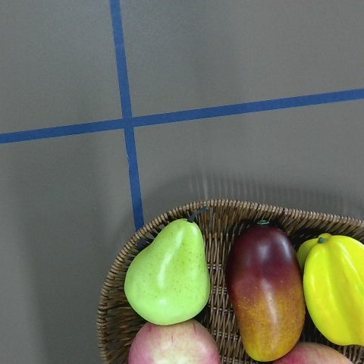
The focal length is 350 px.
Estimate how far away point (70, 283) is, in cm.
36.8
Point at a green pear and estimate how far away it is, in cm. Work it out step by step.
Location: (170, 274)
Edge pixels: (166, 226), (168, 324)
Size in the image = sqrt((168 - 166)^2 + (324 - 226)^2) = 98 px
Physical size: about 8.2 cm
Depth = focal length * physical size / size in the image = 350 * 8.2 / 98 = 29.3 cm
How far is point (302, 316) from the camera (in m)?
0.298
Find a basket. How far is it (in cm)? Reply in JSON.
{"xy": [221, 212], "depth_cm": 32.4}
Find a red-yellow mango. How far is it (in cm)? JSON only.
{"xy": [267, 292], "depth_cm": 29.2}
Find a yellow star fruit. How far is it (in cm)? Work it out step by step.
Location: (344, 287)
Edge pixels: (335, 235), (355, 345)
Size in the image = sqrt((355 - 335)^2 + (345 - 235)^2) = 112 px
Physical size: about 9.3 cm
Depth = focal length * physical size / size in the image = 350 * 9.3 / 112 = 29.1 cm
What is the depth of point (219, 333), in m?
0.352
